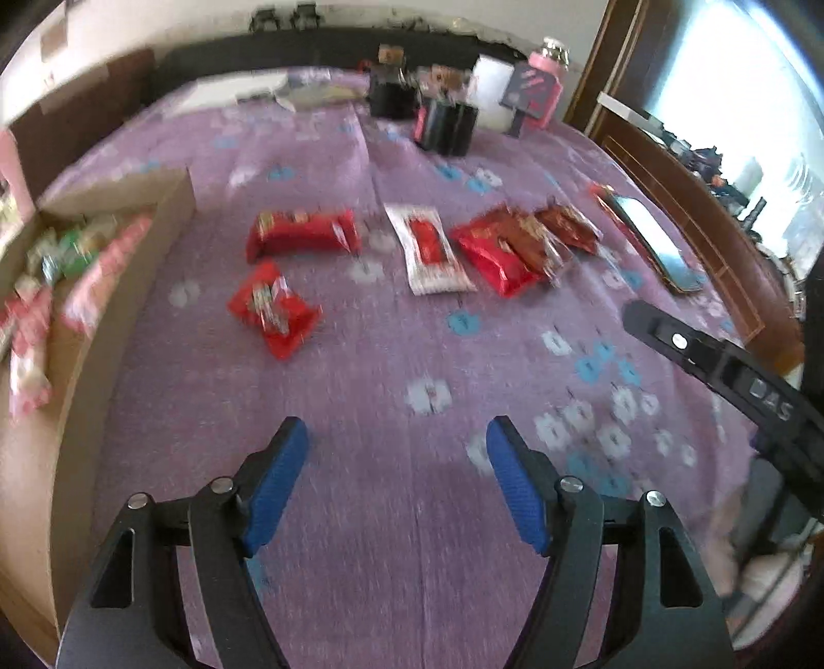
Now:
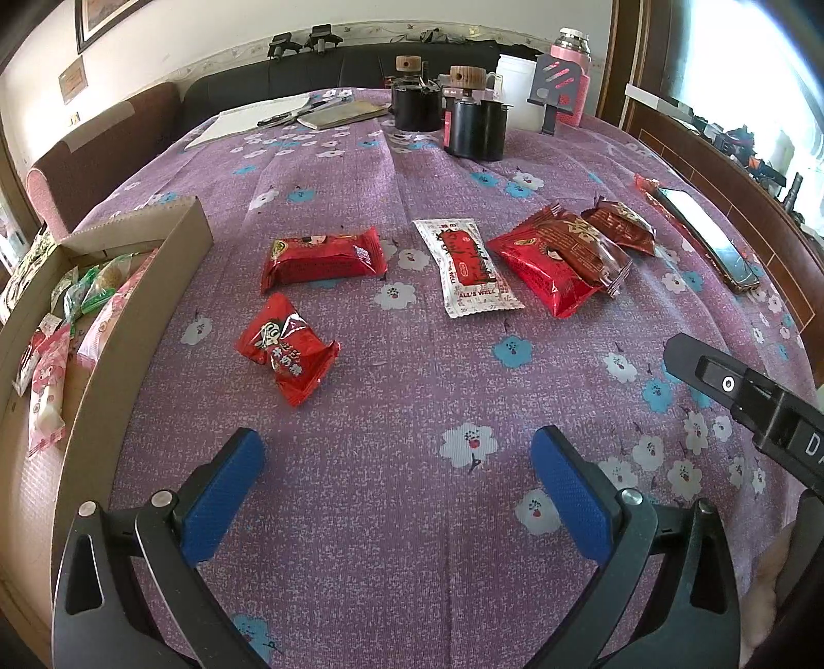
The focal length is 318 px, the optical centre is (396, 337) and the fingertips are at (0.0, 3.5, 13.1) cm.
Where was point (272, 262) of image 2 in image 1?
[258, 233]
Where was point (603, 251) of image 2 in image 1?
[549, 246]
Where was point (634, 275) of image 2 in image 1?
[576, 269]
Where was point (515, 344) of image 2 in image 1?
[466, 317]
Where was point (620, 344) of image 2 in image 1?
[558, 325]
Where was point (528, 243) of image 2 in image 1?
[483, 234]
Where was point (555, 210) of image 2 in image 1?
[509, 207]
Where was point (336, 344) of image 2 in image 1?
[319, 309]
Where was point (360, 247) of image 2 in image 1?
[337, 226]
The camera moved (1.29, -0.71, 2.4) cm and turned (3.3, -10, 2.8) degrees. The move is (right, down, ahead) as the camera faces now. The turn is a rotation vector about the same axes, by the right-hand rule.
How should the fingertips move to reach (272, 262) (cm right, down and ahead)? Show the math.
Match in image 1: (258, 233)
Lens distortion: too large to triangulate
Depth by eye ≈ 15.2 cm
Right of the camera ≈ -6.4 cm
Down from the camera ≈ -3.9 cm
Offset = (right, down, depth) − fingertips = (-6.4, -3.9, 15.2) − (0.0, 3.5, 13.1) = (-6.4, -7.4, 2.1) cm
Between the fingers? no
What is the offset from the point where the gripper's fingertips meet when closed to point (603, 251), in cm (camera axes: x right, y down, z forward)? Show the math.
Match in image 1: (549, 246)
Lens distortion: too large to triangulate
Depth by eye ≈ 15.5 cm
Right of the camera ≈ 12.3 cm
Down from the camera ≈ -5.1 cm
Offset = (right, down, depth) − fingertips = (12.3, -5.1, 15.5) − (0.0, 3.5, 13.1) = (12.3, -8.6, 2.4) cm
Between the fingers? no
